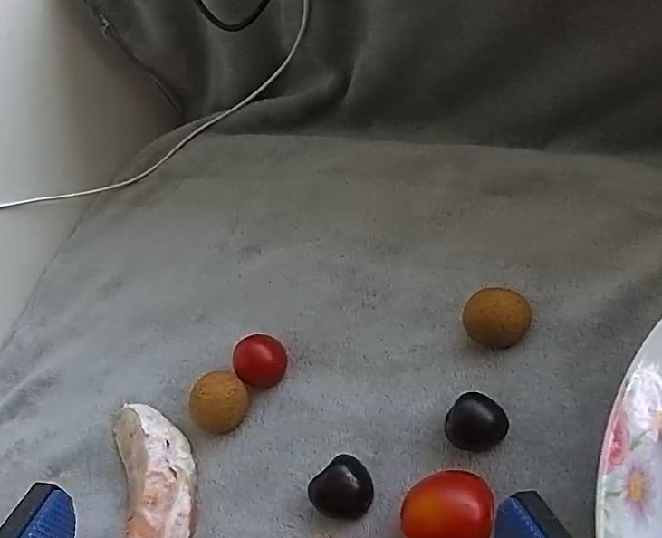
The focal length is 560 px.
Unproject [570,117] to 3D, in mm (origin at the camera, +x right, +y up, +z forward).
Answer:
(136, 88, 288)

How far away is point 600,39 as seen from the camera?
242 millimetres

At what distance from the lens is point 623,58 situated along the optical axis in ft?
0.796

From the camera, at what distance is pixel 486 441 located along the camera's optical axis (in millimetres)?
192

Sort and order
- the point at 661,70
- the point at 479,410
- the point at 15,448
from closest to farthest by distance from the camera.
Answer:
the point at 479,410 < the point at 661,70 < the point at 15,448

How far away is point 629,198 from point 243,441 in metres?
0.216

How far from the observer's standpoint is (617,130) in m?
0.276

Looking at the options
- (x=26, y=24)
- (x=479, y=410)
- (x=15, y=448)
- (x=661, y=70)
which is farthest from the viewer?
(x=26, y=24)

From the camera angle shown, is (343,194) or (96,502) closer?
(96,502)

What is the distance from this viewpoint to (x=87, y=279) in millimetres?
367

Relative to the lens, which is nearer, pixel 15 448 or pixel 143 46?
pixel 15 448

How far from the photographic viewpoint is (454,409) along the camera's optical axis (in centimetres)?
19.7

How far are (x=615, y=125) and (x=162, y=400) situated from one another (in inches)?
11.30

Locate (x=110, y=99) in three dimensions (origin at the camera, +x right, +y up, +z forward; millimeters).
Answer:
(-179, 146, 425)

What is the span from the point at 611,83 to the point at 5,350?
1.410ft

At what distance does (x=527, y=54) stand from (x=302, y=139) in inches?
6.11

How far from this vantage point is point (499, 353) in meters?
0.221

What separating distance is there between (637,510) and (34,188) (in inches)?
16.72

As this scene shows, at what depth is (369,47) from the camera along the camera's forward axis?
326 millimetres

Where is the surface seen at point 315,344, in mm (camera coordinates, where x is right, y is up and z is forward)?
(-7, -35, 260)

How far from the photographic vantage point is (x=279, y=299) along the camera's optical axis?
285mm

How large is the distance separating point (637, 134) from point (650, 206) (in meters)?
0.062

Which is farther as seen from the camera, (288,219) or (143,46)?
(143,46)
